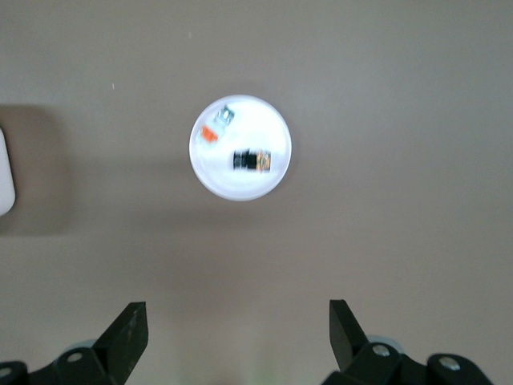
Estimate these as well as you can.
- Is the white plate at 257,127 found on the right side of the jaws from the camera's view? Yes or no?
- Yes.
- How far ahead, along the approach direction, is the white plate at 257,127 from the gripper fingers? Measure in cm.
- 41.6 cm.
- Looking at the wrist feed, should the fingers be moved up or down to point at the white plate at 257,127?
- Up.
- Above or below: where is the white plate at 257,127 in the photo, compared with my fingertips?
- Above.
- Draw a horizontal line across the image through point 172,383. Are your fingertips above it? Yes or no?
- Yes.
